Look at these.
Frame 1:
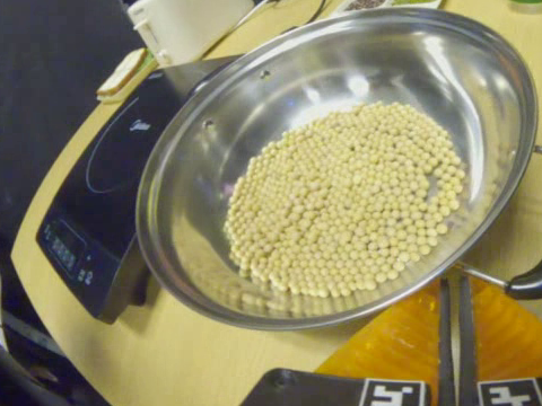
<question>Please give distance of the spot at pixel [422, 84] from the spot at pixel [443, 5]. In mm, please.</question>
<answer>About 255 millimeters apart.</answer>
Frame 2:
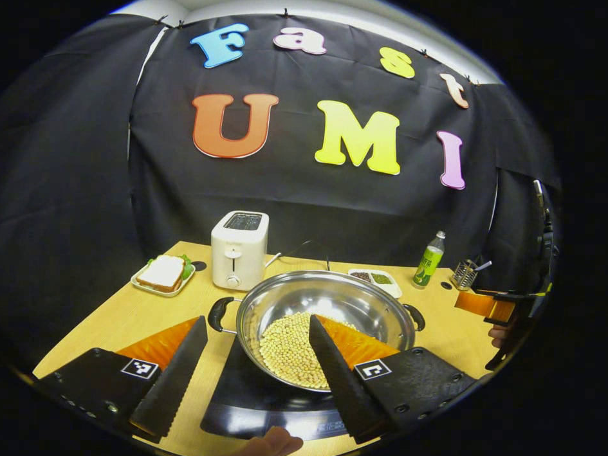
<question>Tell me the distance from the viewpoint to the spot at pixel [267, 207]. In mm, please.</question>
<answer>The spot at pixel [267, 207] sits about 672 millimeters away.</answer>
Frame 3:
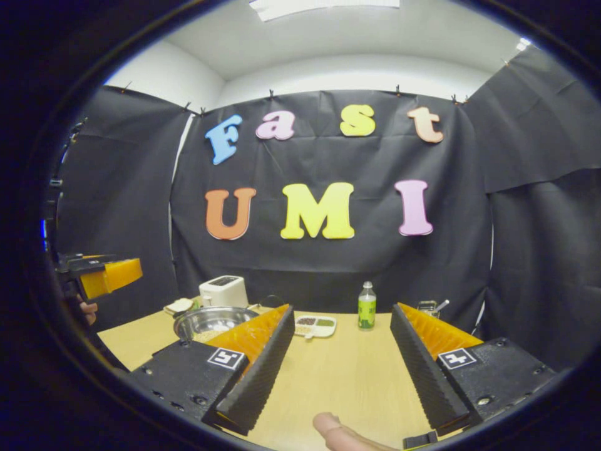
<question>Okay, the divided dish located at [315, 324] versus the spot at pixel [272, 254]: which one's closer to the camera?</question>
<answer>The nearer one is the divided dish located at [315, 324].</answer>
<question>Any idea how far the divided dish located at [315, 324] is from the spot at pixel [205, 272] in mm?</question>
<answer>Just about 700 millimeters.</answer>
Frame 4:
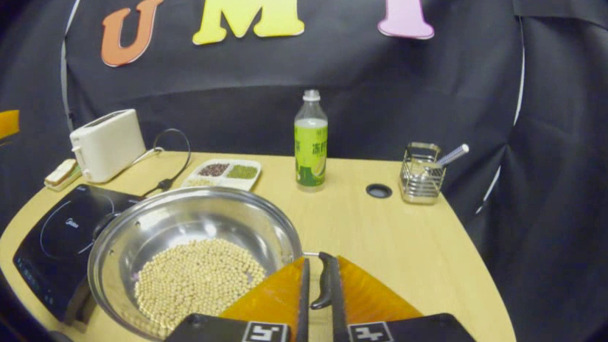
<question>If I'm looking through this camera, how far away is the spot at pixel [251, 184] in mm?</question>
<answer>I'd say 473 millimeters.</answer>
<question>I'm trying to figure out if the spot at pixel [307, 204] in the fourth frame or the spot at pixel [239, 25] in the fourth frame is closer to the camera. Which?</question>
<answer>The spot at pixel [307, 204] in the fourth frame is closest.</answer>
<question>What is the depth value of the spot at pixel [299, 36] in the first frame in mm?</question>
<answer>Depth: 287 millimeters.</answer>
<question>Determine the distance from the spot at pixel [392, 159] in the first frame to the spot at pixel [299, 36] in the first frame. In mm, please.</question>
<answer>I get 152 millimeters.</answer>
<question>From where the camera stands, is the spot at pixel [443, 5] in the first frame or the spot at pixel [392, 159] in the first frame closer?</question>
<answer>The spot at pixel [392, 159] in the first frame is closer to the camera.</answer>
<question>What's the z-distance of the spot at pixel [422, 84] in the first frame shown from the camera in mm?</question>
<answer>That's 233 millimeters.</answer>
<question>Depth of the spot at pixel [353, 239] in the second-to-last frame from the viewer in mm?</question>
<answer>The depth is 908 millimeters.</answer>
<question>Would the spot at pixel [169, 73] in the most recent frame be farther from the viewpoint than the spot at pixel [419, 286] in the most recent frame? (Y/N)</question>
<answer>Y</answer>
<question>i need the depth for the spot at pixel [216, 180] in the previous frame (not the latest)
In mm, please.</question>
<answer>That's 1066 millimeters.</answer>
